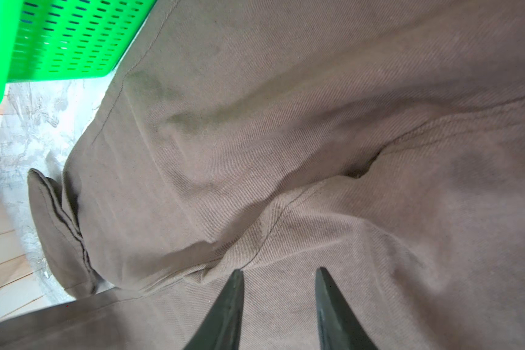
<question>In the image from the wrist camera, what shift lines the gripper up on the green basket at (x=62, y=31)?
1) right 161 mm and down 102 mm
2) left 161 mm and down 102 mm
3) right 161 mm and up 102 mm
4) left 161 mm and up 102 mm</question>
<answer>4</answer>
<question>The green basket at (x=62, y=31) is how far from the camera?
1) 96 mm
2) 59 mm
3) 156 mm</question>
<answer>3</answer>
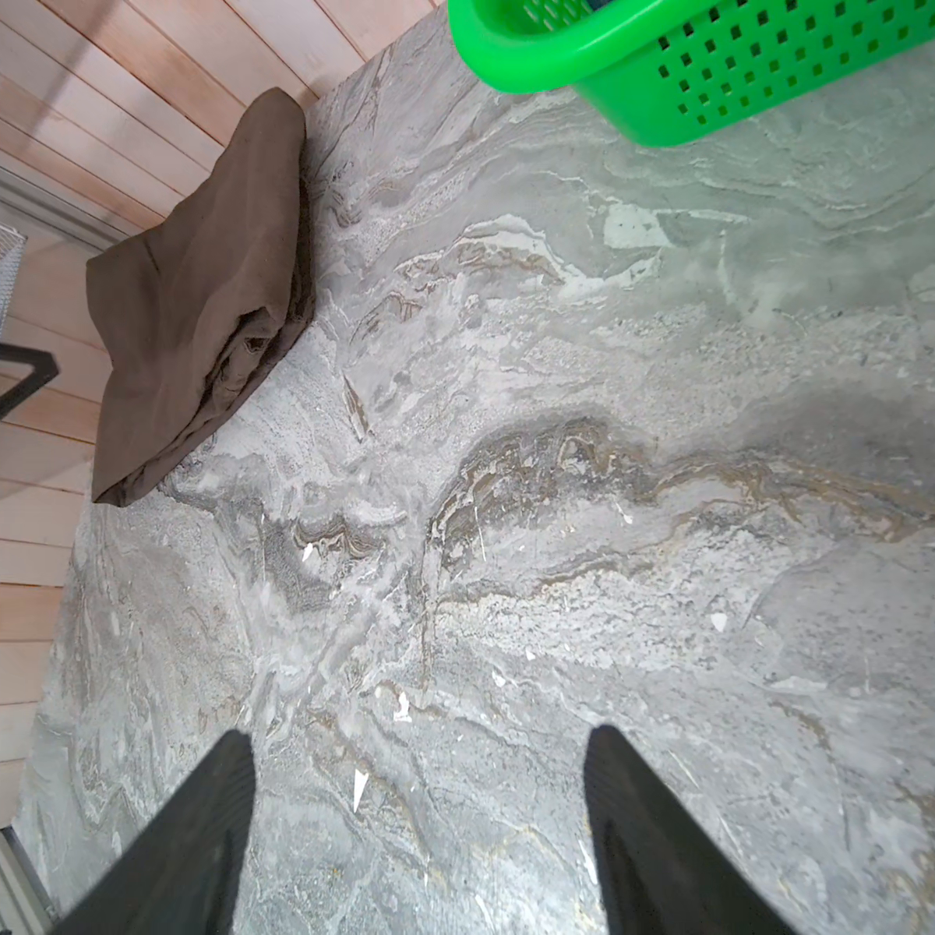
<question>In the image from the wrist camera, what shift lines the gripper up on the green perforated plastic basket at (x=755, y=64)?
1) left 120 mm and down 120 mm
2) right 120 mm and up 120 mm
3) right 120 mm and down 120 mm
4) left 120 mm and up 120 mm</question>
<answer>2</answer>
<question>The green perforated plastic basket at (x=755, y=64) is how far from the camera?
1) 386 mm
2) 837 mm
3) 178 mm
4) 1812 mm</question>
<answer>3</answer>
